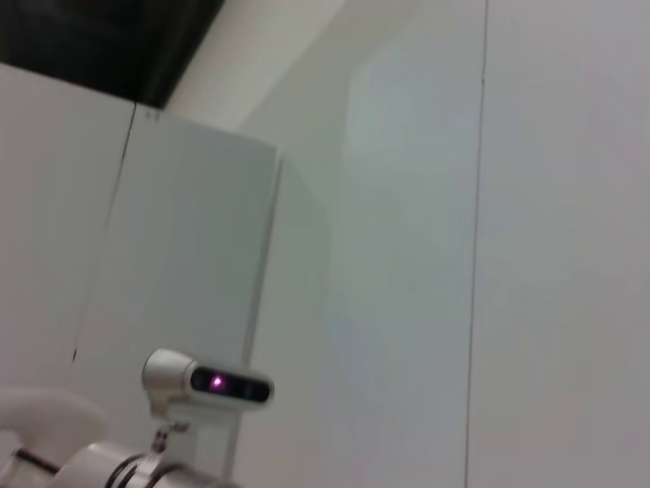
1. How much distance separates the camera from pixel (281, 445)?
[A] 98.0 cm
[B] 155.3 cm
[A]
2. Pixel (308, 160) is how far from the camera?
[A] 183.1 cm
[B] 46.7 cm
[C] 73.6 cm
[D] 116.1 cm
[D]
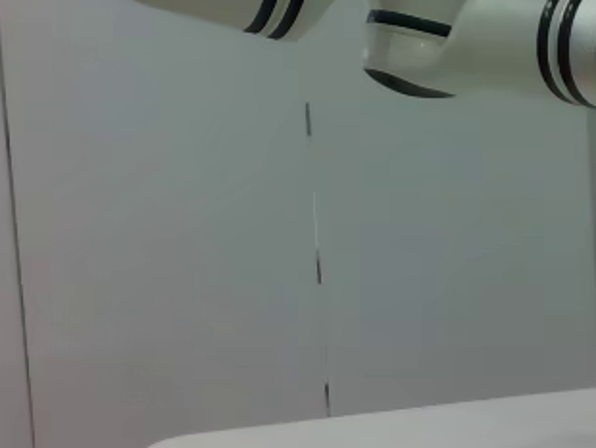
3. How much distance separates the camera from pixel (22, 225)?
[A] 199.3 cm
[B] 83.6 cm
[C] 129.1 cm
[C]
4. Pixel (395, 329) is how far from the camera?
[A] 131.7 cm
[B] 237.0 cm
[A]
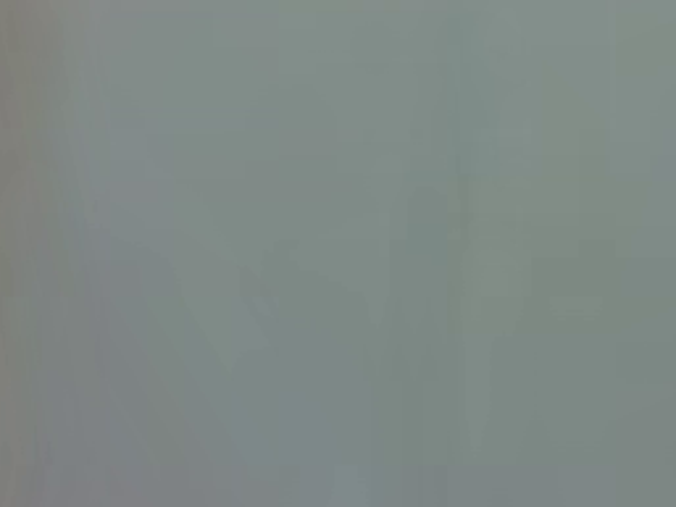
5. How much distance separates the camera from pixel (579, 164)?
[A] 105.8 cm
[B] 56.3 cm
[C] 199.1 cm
[B]
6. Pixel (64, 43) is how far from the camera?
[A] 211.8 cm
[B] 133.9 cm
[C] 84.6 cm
[C]
